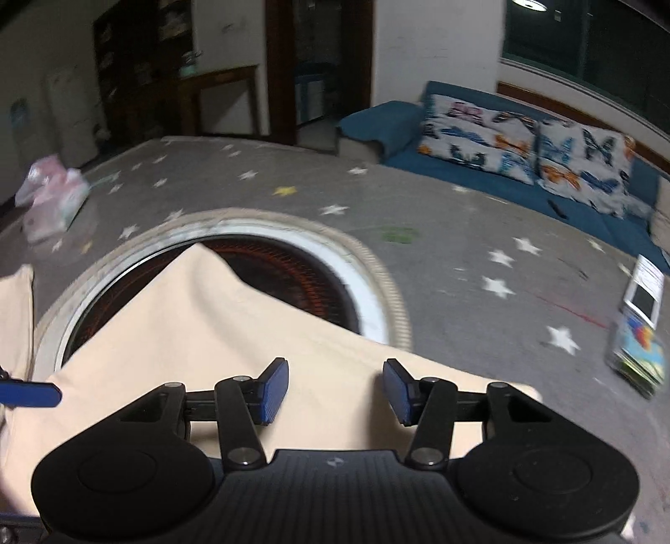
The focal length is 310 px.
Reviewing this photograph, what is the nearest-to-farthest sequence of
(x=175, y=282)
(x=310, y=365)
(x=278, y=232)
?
(x=310, y=365)
(x=175, y=282)
(x=278, y=232)

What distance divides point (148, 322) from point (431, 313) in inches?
8.08

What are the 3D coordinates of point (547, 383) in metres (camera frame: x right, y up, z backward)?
(0.142, -0.063, -0.165)

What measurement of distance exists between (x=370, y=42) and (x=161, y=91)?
147.0cm

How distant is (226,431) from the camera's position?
6.4 centimetres

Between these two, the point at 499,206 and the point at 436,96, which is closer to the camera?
the point at 499,206

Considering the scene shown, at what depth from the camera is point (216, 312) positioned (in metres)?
0.208

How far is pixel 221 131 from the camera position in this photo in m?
2.419

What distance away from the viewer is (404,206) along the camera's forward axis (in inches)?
12.81

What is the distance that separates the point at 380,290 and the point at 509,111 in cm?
171.4

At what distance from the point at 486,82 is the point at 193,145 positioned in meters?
1.738

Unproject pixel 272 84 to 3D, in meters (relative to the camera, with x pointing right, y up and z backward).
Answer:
(-0.483, 1.600, -2.006)

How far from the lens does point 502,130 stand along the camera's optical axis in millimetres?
1310

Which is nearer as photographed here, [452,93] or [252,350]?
[252,350]

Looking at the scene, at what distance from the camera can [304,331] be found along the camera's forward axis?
0.198 meters

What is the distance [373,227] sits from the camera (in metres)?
0.292

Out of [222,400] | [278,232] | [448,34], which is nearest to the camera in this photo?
[222,400]

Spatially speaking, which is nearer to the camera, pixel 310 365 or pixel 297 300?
pixel 310 365

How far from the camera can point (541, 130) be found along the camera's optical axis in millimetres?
1238

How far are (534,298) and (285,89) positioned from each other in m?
2.584

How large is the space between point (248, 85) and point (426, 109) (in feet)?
4.867

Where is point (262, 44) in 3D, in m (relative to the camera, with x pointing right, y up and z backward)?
(-0.555, 1.876, -1.784)

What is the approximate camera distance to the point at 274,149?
0.470 m
